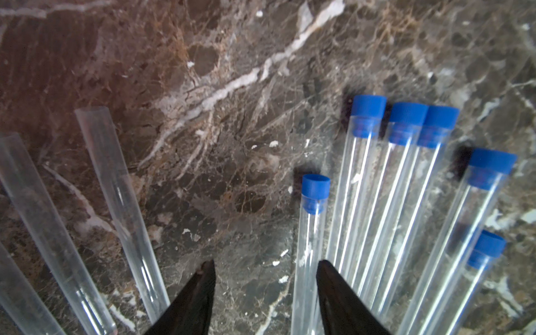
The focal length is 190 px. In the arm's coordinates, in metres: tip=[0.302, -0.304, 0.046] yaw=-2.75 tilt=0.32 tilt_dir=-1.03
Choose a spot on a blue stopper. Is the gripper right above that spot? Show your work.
Blue stopper: at (486, 248)
Spot straight below the gripper: (266, 236)
Error right in the image ≈ 0.127 m
Error up in the image ≈ 0.003 m
Image right, in the arm's axes = (cos(yaw), sin(yaw)) = (cos(-2.75), sin(-2.75)) = (-0.924, -0.382)
Image up, in the arm's axes = (-sin(yaw), cos(yaw)) = (0.382, -0.924)
Move = error right · image right + error up · image up = 0.127 · (-0.924, -0.382) + 0.003 · (0.382, -0.924) = (-0.116, -0.051) m
New position = tip + move = (0.302, -0.304) + (-0.116, -0.051) = (0.186, -0.355) m
Length of the move = √((-0.116)² + (-0.051)²) = 0.127 m
Lined up (within 0.02 m)? 0.127 ≥ 0.02, so no
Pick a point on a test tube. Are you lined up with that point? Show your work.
Test tube: at (93, 117)
Spot straight below the gripper: (266, 236)
Error right in the image ≈ -0.107 m
Error up in the image ≈ 0.073 m
Image right, in the arm's axes = (cos(yaw), sin(yaw)) = (cos(-2.75), sin(-2.75)) = (-0.924, -0.382)
Image up, in the arm's axes = (-sin(yaw), cos(yaw)) = (0.382, -0.924)
Move = error right · image right + error up · image up = -0.107 · (-0.924, -0.382) + 0.073 · (0.382, -0.924) = (0.127, -0.027) m
New position = tip + move = (0.302, -0.304) + (0.127, -0.027) = (0.429, -0.331) m
Length of the move = √(0.127² + (-0.027)²) = 0.130 m
Lined up (within 0.02 m)? 0.130 ≥ 0.02, so no
